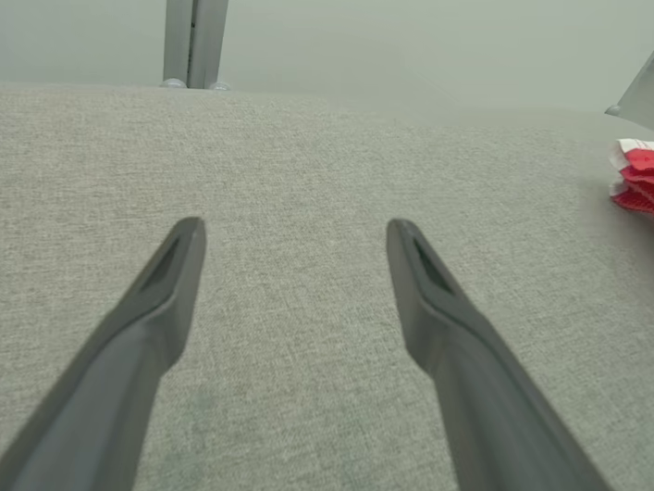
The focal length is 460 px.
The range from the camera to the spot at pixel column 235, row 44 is 58.4 cm.
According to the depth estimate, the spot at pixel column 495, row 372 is 7.5 cm from the camera.
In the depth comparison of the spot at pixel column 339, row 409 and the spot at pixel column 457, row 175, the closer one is the spot at pixel column 339, row 409.
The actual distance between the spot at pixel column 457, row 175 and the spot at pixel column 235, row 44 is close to 41.9 cm.
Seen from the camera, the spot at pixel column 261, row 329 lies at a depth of 16.7 cm.
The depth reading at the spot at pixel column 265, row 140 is 27.0 cm.
